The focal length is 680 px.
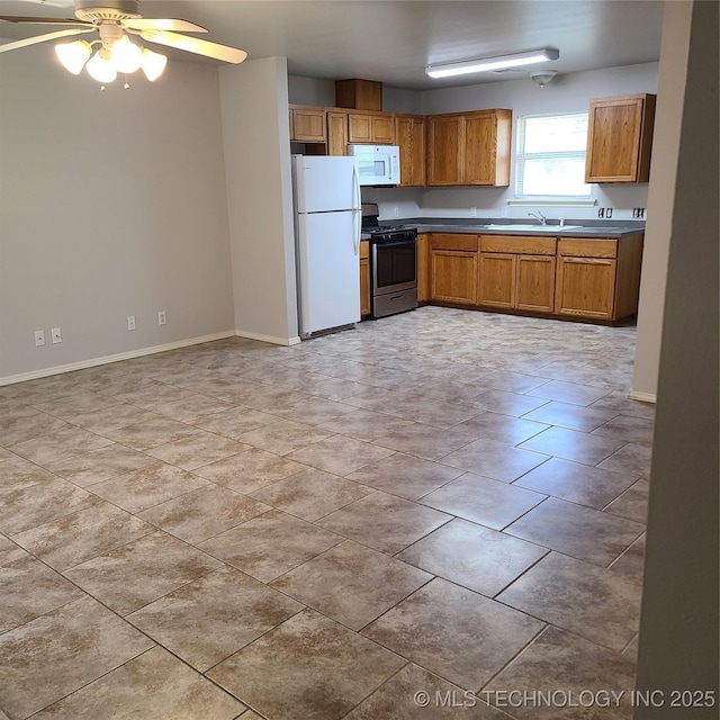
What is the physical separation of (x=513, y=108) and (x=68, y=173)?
4818 millimetres

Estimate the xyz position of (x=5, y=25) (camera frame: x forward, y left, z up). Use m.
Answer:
(4.28, 2.24, 2.11)

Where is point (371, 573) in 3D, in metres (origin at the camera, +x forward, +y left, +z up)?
(2.52, -0.04, -0.79)

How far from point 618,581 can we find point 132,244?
15.4ft

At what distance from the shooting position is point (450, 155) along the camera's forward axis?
310 inches

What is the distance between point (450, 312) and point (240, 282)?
247 cm

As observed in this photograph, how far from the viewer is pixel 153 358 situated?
231 inches

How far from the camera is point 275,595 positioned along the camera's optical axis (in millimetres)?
2395

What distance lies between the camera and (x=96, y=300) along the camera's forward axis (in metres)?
5.55

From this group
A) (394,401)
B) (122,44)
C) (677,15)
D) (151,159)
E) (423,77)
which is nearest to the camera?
(122,44)

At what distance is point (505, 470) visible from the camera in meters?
3.41

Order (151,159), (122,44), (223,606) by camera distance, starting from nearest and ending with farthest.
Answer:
(223,606) < (122,44) < (151,159)

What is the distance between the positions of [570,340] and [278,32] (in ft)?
11.8

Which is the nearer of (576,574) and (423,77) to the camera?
(576,574)

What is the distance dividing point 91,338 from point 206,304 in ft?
3.79

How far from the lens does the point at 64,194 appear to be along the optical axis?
205 inches

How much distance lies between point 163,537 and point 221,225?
13.4 feet

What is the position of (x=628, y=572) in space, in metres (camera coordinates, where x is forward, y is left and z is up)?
(2.48, -0.98, -0.78)

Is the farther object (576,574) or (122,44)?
(122,44)

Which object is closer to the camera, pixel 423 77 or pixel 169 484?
pixel 169 484

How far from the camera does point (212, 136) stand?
20.2 feet

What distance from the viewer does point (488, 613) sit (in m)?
2.27

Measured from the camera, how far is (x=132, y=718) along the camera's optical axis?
1.84m
